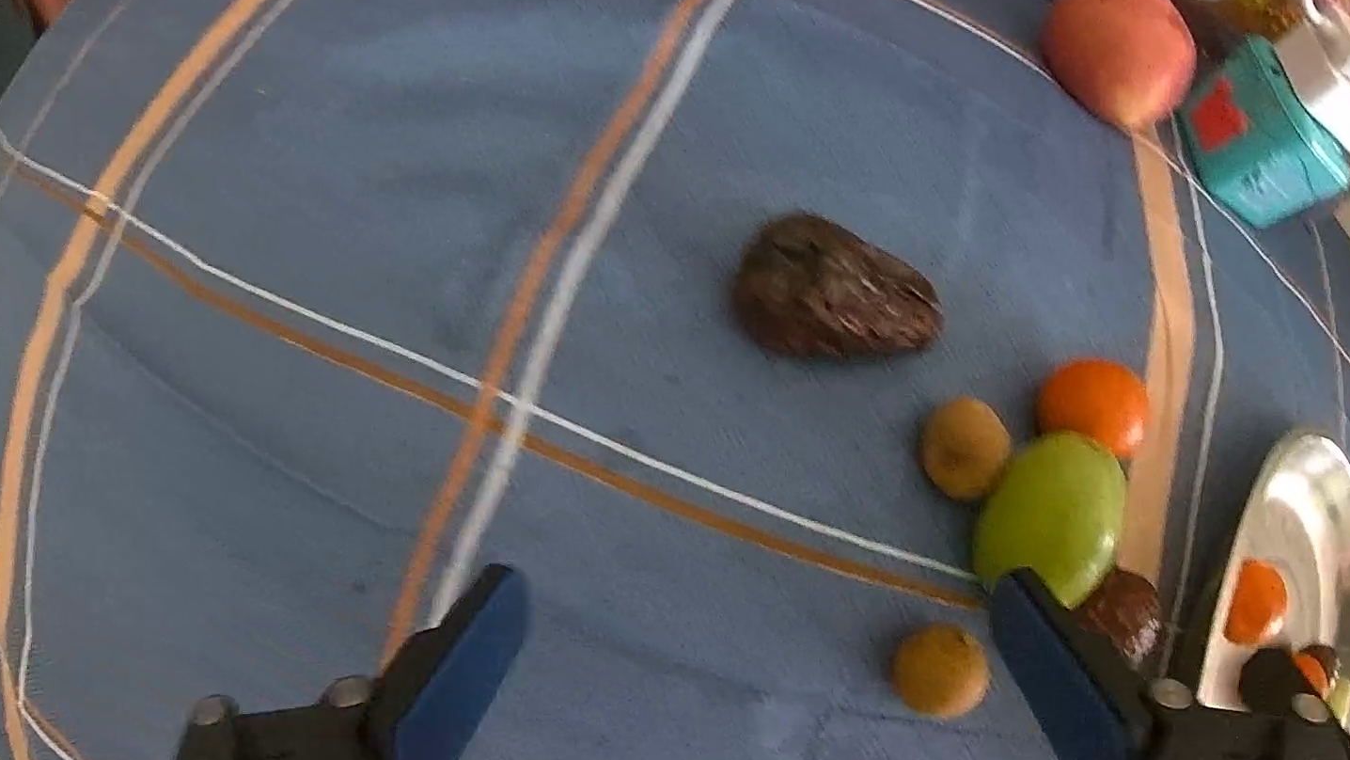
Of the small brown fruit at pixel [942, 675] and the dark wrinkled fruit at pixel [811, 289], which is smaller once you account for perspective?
The small brown fruit
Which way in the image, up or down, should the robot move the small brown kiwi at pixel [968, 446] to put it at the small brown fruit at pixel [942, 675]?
Down
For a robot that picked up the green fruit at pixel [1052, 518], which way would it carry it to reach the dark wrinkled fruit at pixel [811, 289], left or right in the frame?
Left
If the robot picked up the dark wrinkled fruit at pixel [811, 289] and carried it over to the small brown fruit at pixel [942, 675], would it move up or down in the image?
Down
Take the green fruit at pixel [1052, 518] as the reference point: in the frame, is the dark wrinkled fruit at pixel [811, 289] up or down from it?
Up
